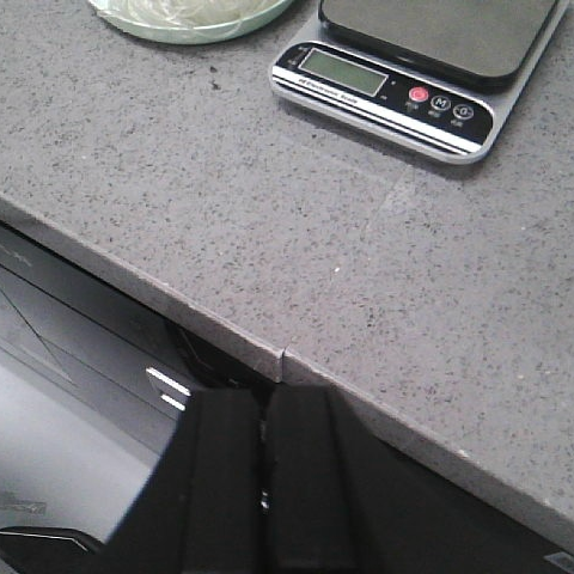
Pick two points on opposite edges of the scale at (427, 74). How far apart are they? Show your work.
True size ≈ 15.9 cm
Opposite edges: (272, 81), (526, 81)
Size in pixels = 526 − 272 = 254 px
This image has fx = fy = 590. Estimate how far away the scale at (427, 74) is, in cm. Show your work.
Depth = focal length × true size / size in pixels = 590 × 15.9 / 254 = 36.9 cm
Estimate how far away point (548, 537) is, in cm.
28.5
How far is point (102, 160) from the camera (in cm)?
37.4
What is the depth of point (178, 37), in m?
0.414
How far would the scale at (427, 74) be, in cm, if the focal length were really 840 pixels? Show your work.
Depth = focal length × true size / size in pixels = 840 × 15.9 / 254 = 52.6 cm
